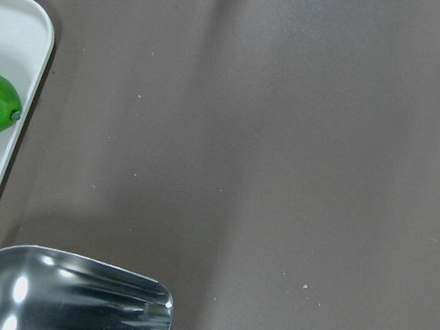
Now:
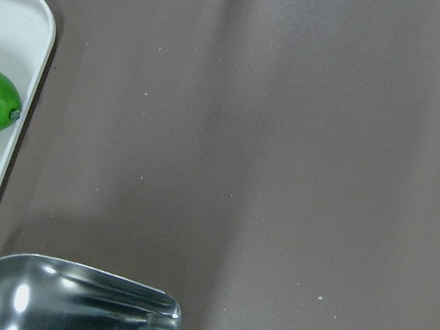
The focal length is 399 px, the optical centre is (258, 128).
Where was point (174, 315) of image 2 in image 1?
[168, 304]
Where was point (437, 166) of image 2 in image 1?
[414, 162]
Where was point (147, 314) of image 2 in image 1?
[143, 303]
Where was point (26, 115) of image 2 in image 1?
[26, 116]
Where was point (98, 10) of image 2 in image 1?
[95, 18]
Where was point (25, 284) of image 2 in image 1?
[24, 276]
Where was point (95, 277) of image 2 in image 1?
[91, 268]
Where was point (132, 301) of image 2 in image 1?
[127, 291]
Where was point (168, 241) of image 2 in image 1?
[161, 235]
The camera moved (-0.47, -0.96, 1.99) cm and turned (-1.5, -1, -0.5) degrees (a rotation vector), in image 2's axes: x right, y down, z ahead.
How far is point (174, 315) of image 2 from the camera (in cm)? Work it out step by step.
In image 1: (168, 304)
Lens distortion: small
Corrected for the turn = (168, 304) rotated by (1.5, 1, 0.5) degrees = (175, 290)
Shift in y = 290 - 315 = -25 px
Pixels from centre = 290 - 128 = 162 px
Depth = (focal length · move down - pixels from centre · move ahead) / shift = (399 · (-0.96) - 162 · 1.99) / (-25) = (-383.04 - 322.38) / (-25) = -705.42 / (-25) = 28.2 cm
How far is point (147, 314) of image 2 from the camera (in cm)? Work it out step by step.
In image 1: (143, 303)
Lens distortion: small
Corrected for the turn = (143, 303) rotated by (1.5, 1, 0.5) degrees = (150, 289)
Shift in y = 289 - 314 = -25 px
Pixels from centre = 289 - 128 = 161 px
Depth = (focal length · move down - pixels from centre · move ahead) / shift = (399 · (-0.96) - 161 · 1.99) / (-25) = (-383.04 - 320.39) / (-25) = -703.43 / (-25) = 28.1 cm
